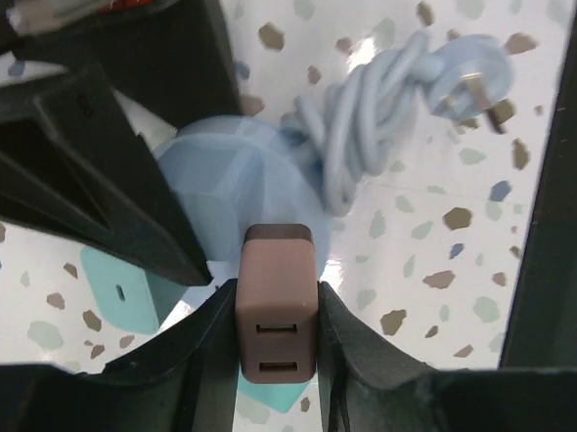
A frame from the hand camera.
Am I right that the pale blue round socket @ column 225, row 172 is closer to the camera than the point at column 306, row 135, or not?
yes
Which is nearer in depth, the point at column 415, row 22 or the point at column 317, row 149?
point at column 317, row 149
What is the depth value of the point at column 236, row 37 in mm? No need to be exact. Leave out the unit.
213
Report the depth value at the point at column 502, row 359. Report lengths in mm. No need to be exact. Leave out the unit.
252
Which is the far one, the point at column 24, row 146 or the point at column 497, row 122?
point at column 497, row 122
Measure the pale blue round socket @ column 225, row 172 to the point at column 502, row 359, straight line. Report lengths in mm. No need to be exact. Leave out the unit.
235
